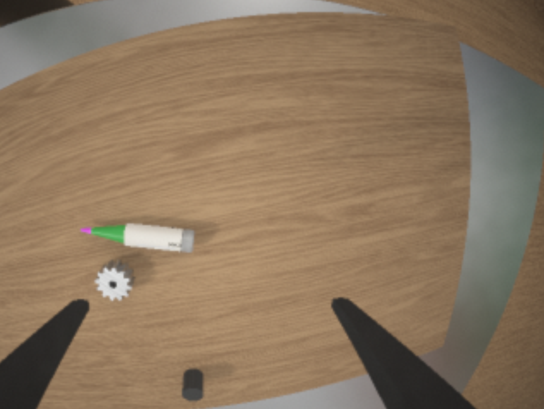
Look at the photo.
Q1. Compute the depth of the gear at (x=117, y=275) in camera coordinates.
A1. 20.9 cm.

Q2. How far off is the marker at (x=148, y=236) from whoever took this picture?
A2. 20.8 cm.

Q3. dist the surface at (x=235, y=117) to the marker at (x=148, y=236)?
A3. 10.8 cm.

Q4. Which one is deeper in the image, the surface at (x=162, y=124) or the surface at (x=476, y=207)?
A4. The surface at (x=476, y=207).

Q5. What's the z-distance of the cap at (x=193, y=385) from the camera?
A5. 24.2 cm.

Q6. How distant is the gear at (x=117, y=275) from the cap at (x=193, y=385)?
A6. 12.8 cm.

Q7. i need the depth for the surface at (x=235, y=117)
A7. 21.8 cm.

